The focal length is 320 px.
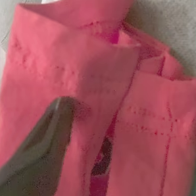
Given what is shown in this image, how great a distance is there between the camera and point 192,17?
101mm

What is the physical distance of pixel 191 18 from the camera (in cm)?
10.2

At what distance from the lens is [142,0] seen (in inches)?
5.09

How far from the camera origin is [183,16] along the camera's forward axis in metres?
0.105
